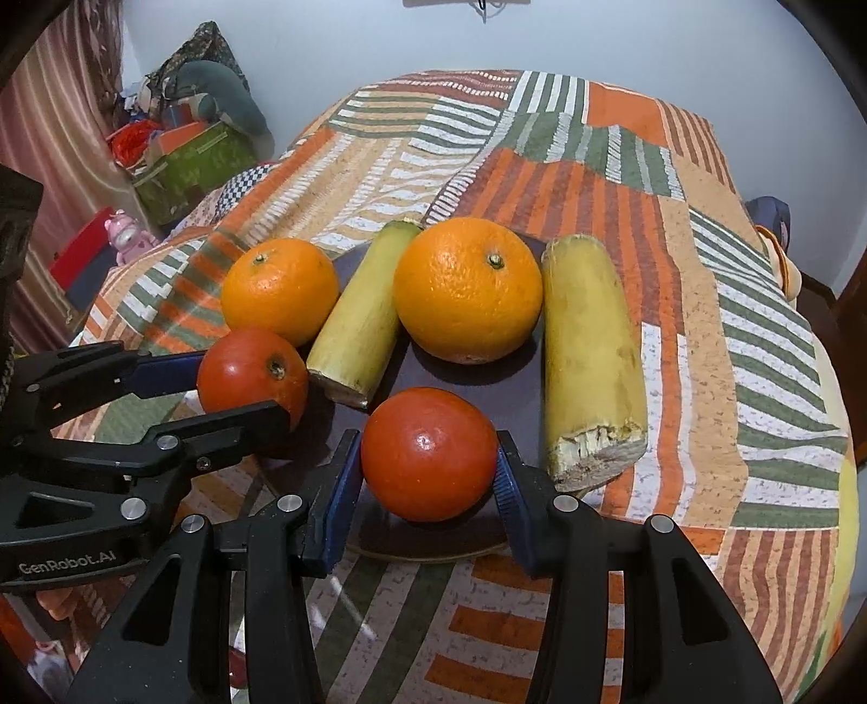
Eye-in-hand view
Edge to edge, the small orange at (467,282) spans sixty-three millimetres.
